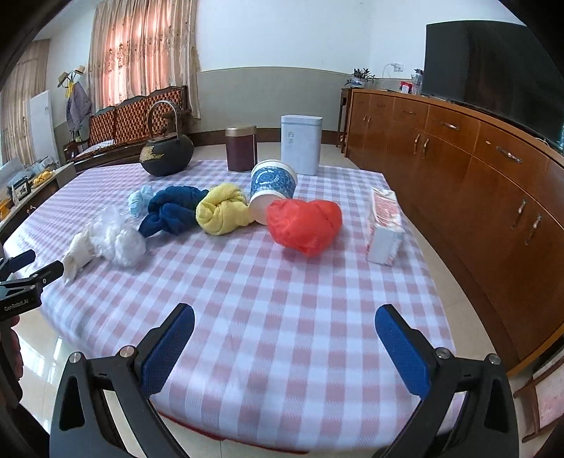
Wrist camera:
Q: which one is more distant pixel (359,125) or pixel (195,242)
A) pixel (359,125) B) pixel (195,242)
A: A) pixel (359,125)
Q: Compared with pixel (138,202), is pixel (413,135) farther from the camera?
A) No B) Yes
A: B) Yes
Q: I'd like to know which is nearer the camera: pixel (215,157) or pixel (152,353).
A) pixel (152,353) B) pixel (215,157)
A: A) pixel (152,353)
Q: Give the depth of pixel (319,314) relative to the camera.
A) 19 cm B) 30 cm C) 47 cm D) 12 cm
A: A) 19 cm
